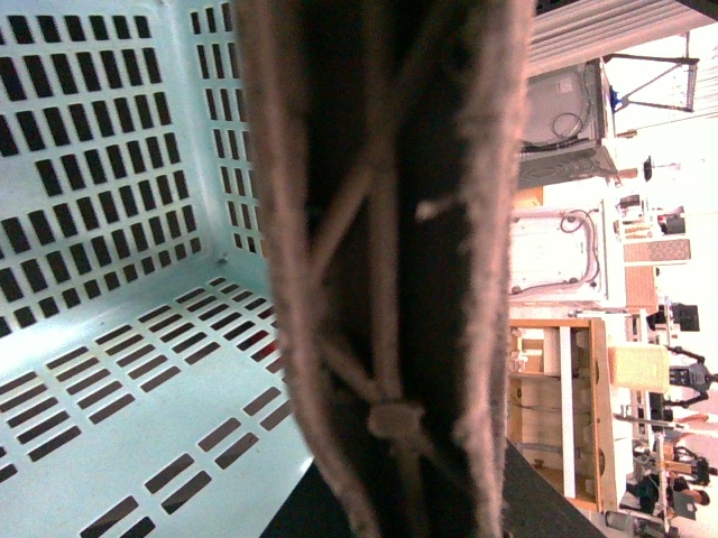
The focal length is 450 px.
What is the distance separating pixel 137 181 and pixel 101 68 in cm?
6.9

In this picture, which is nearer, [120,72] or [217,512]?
[217,512]

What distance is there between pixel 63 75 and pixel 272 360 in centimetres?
20.4

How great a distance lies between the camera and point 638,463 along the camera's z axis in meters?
0.087

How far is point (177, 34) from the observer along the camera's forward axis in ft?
0.933

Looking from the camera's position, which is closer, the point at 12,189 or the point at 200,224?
the point at 12,189

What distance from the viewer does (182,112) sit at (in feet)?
0.995

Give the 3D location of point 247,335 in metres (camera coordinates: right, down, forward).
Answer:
(-0.074, 0.041, 0.298)

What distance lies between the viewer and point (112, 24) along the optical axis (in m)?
0.266

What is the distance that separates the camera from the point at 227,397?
25.3 centimetres

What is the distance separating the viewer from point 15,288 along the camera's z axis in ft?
0.872

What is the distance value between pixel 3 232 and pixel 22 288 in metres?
0.036

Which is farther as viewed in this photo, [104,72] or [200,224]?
[200,224]

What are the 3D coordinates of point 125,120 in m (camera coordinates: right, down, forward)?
(-0.148, -0.097, 0.281)

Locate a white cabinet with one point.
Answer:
(555,252)

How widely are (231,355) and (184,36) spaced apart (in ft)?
0.681

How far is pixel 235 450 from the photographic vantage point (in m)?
0.225

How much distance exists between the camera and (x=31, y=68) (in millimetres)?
243
